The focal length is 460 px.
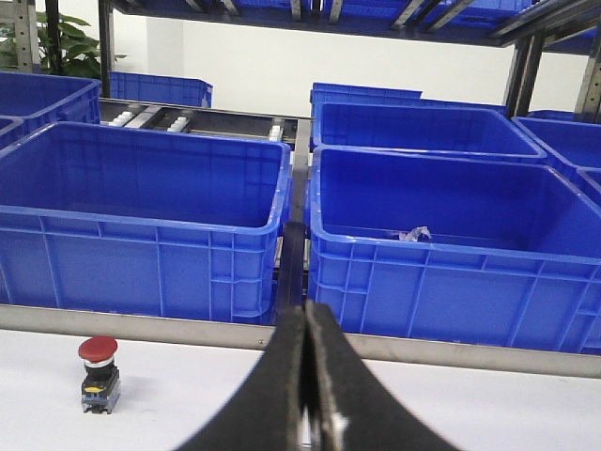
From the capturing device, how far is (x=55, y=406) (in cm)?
50.2

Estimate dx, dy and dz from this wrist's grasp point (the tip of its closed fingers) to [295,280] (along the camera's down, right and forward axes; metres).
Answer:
(0.067, -0.006, 0.581)

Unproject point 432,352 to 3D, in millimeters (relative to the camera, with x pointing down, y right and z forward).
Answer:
(181, 177, 611)

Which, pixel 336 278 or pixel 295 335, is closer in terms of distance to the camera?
pixel 295 335

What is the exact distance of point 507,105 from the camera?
2126mm

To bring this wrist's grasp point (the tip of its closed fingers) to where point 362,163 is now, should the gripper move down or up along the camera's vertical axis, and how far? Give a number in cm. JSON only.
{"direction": "up", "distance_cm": 12.2}

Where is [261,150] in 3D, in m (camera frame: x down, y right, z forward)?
(-0.112, -0.063, 0.812)

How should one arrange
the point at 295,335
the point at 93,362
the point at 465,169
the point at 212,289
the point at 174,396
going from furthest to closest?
the point at 465,169, the point at 212,289, the point at 174,396, the point at 93,362, the point at 295,335

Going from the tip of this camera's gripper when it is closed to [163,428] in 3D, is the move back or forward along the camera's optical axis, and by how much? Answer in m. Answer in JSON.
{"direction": "forward", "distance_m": 0.369}

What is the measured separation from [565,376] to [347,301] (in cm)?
30.8

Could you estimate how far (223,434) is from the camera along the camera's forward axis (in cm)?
6.5

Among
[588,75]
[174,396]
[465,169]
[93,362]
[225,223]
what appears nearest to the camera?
[93,362]

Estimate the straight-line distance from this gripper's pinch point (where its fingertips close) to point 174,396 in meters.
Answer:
0.47

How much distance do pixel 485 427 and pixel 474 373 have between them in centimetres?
9.3

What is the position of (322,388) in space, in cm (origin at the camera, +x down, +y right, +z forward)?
(2.9, 0.4, 7.8)

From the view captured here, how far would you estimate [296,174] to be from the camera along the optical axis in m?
1.08

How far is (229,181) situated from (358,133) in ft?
1.29

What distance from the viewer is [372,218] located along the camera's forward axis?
2.844 ft

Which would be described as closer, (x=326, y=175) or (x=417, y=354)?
(x=417, y=354)

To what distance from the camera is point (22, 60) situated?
1.55 meters

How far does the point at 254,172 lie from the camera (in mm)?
830

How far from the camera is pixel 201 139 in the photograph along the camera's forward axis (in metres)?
0.81

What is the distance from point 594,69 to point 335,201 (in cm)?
118.3

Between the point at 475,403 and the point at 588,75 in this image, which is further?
the point at 588,75

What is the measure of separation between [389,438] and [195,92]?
2.16 meters

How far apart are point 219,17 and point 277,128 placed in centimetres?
105.8

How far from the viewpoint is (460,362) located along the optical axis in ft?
2.02
